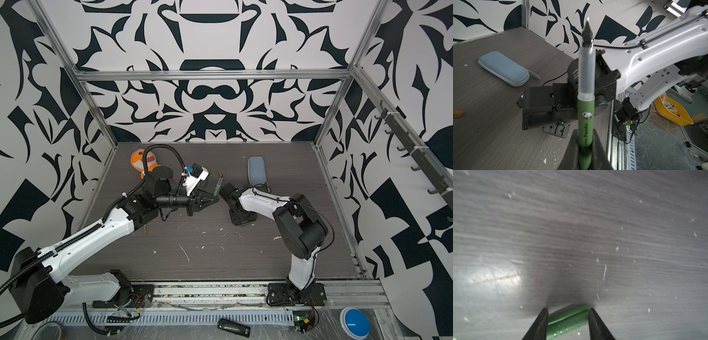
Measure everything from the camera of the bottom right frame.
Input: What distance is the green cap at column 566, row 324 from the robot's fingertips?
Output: 1.6cm
